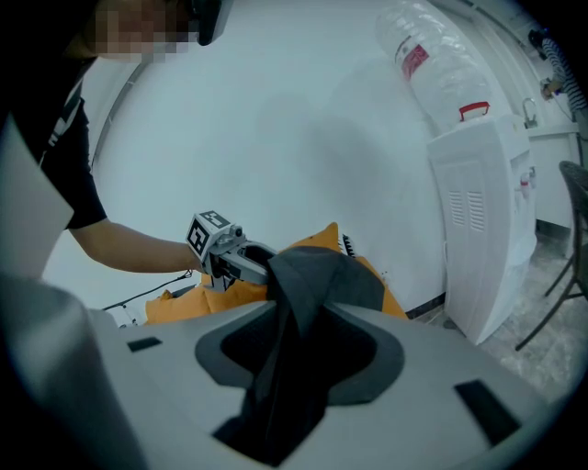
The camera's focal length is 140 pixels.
Question: Estimate the real-world distance between the point at (277, 125) and the point at (299, 148). Use centimetres.
Answer: 12.7

Question: Estimate the real-world distance between the point at (367, 162) and the point at (258, 152). Use centimetres.
Answer: 39.5

Question: Estimate the real-world distance between the point at (344, 149) and the point at (406, 166). Use centimetres.
Answer: 23.6

Question: Depth of the point at (406, 166) from the viewer? Use centimetres.
Answer: 39.7

Question: What's the z-distance of the point at (277, 125) from the camera? Use centimetres.
Answer: 43.0

Question: how far away is the point at (299, 148) from the camera in this shot
Use centimetres.
Answer: 44.4

